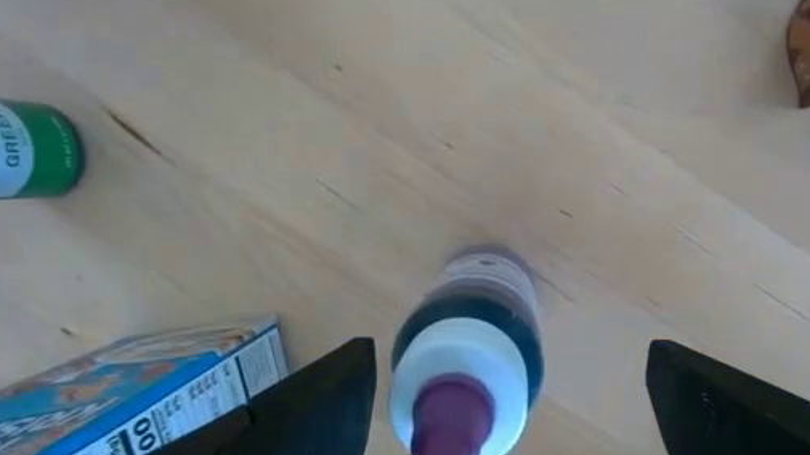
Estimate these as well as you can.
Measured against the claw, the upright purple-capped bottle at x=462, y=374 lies left.
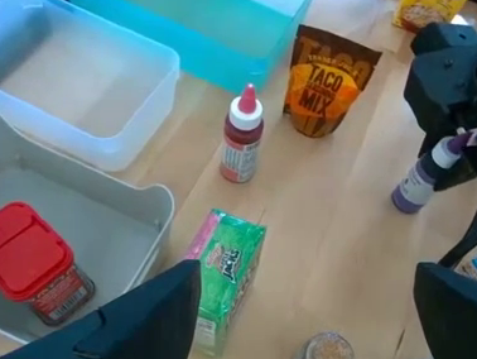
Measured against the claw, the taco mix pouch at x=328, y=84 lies right.
